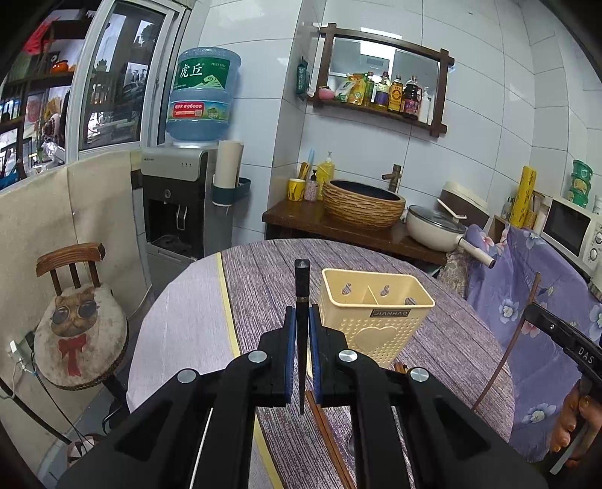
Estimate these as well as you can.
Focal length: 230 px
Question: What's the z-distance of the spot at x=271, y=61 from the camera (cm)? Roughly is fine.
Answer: around 70 cm

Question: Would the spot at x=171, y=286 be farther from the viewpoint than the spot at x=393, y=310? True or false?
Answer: true

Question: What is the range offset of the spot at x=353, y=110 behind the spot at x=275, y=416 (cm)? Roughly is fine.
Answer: around 82 cm

